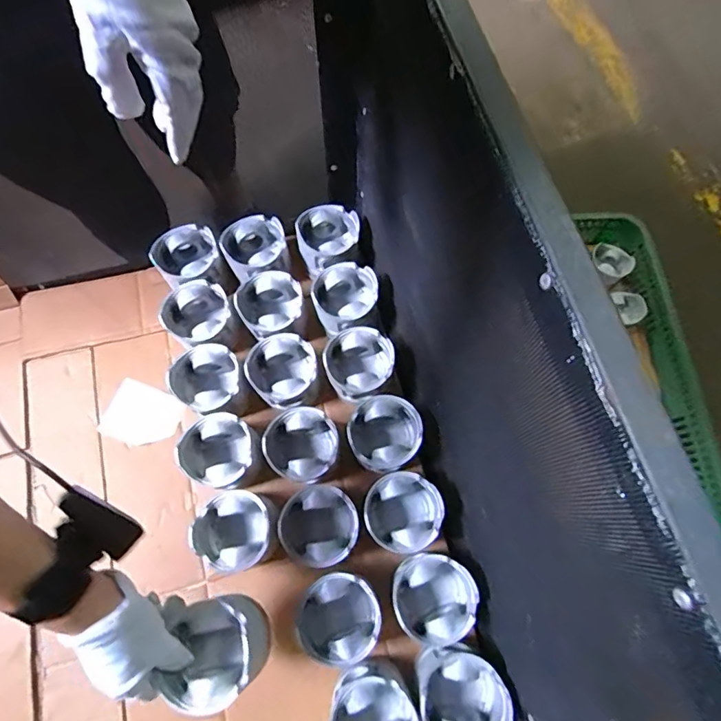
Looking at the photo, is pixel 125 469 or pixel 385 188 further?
pixel 125 469

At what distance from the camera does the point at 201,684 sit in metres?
0.426

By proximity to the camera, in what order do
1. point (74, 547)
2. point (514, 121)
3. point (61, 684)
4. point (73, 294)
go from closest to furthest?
point (514, 121) < point (74, 547) < point (61, 684) < point (73, 294)

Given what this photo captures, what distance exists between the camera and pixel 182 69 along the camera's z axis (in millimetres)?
338

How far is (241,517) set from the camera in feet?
1.940

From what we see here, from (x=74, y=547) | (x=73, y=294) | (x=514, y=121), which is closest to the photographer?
(x=514, y=121)

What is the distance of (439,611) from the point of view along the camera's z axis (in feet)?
1.792

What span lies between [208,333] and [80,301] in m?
0.245

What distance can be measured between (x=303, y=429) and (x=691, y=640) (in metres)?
0.457

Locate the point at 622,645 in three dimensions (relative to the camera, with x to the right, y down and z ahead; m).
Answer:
(0.146, 0.159, 0.256)

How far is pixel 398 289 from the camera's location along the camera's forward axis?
645mm

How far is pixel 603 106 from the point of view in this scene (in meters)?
1.160

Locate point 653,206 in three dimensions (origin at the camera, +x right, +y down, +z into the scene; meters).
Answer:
(0.757, -0.397, 1.184)

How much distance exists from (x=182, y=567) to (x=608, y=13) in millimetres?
1467

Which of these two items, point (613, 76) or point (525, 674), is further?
point (613, 76)

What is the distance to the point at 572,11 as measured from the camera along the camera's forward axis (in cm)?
115.7

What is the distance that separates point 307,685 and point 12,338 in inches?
25.17

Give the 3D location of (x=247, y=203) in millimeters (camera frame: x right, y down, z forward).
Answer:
(-213, -294, 862)

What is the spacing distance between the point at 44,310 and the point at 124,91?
50.4 centimetres

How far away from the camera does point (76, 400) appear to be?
0.667 metres

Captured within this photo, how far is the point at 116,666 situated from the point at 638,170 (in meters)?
1.421

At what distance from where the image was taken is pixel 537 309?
261 mm

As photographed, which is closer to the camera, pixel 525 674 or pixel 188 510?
pixel 525 674
